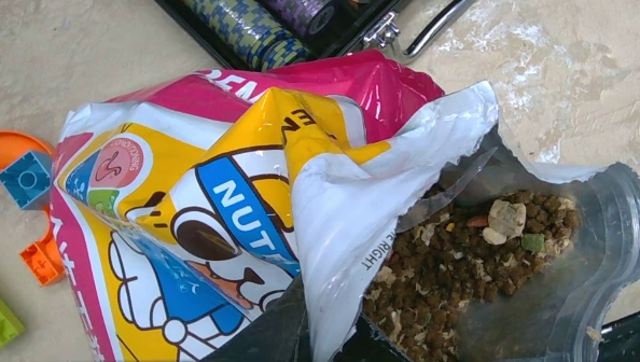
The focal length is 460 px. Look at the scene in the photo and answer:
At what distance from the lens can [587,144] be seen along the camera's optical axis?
0.358m

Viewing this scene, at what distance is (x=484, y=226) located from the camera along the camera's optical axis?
256 mm

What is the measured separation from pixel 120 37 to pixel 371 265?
36.7 cm

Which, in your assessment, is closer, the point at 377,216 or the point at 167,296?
the point at 377,216

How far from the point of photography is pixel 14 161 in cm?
37.6

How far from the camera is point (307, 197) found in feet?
0.339

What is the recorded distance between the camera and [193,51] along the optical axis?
0.384 metres

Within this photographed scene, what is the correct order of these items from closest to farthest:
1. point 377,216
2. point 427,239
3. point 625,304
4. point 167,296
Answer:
1. point 377,216
2. point 167,296
3. point 427,239
4. point 625,304

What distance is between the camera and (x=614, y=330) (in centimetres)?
34.1

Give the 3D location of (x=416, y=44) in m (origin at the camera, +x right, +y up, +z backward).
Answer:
(0.077, 0.107, -0.364)

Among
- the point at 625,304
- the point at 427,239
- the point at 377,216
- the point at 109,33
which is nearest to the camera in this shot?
the point at 377,216

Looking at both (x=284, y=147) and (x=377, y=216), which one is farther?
(x=284, y=147)

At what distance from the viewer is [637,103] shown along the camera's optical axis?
0.359 metres

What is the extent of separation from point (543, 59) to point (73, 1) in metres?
0.387

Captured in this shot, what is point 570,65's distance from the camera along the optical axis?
365 mm

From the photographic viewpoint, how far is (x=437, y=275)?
268 mm

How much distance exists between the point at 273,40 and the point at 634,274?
26.3 centimetres

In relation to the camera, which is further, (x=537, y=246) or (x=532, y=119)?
(x=532, y=119)

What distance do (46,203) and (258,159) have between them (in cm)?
30.3

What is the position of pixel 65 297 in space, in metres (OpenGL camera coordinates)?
(-0.200, -0.092, -0.371)

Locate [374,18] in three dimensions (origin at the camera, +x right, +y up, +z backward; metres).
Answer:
(0.040, 0.118, -0.340)

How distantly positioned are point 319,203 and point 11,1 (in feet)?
1.370

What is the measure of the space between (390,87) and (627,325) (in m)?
0.311
